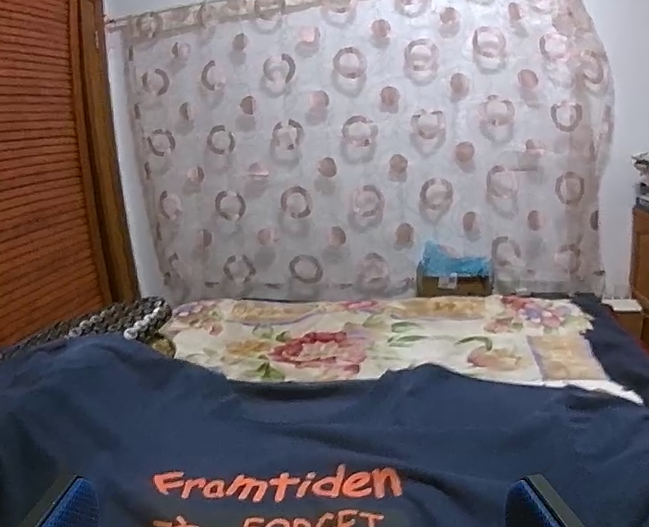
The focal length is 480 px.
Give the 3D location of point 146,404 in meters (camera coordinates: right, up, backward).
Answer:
(-0.165, -0.128, -0.416)

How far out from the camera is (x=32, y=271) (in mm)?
1086

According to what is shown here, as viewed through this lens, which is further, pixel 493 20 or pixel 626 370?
pixel 493 20

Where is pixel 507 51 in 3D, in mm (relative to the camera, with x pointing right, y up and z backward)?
(771, 924, -1828)

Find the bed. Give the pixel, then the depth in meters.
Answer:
[384,340], 1.212 meters

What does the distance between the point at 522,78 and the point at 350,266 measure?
1.140m

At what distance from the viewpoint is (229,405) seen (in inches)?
17.21

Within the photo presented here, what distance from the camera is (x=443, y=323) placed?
4.227ft

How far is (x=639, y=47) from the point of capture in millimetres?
1687

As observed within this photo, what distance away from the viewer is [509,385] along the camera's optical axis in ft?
1.332

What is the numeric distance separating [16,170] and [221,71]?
4.162ft

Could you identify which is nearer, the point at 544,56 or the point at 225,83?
the point at 544,56

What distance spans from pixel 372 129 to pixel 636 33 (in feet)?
4.401

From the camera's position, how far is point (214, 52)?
6.783 feet

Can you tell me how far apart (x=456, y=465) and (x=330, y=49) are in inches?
78.17

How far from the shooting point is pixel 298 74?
2.032 m

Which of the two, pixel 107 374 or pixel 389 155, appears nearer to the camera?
pixel 107 374

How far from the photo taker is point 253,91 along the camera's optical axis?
82.09 inches
